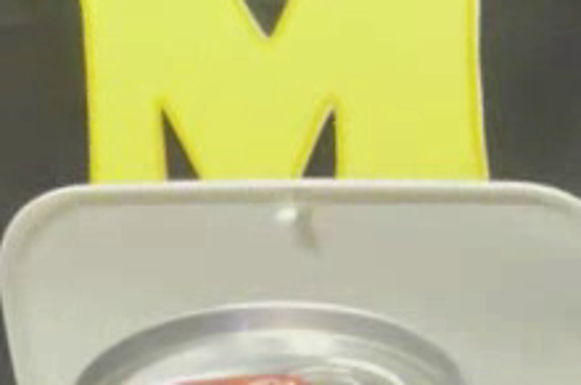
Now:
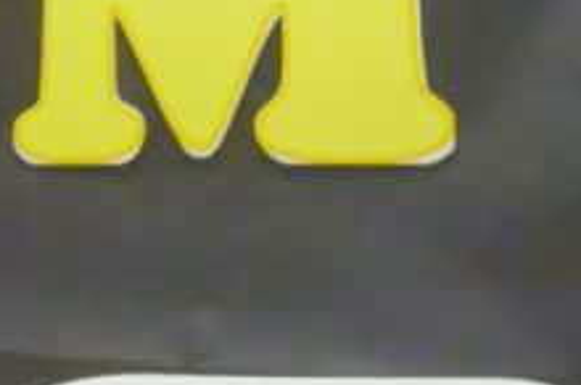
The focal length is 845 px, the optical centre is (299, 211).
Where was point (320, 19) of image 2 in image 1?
[376, 113]
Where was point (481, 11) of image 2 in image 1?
[552, 101]
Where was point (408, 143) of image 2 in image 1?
hidden
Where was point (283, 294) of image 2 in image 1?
out of view
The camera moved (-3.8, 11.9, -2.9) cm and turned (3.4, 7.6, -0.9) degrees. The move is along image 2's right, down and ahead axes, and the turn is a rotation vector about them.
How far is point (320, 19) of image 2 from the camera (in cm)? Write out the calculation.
Match in image 1: (376, 113)
Lens distortion: too large to triangulate
Depth ~ 62.3 cm
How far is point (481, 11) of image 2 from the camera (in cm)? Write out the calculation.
Match in image 1: (552, 101)
Lens distortion: too large to triangulate
Depth ~ 59.9 cm
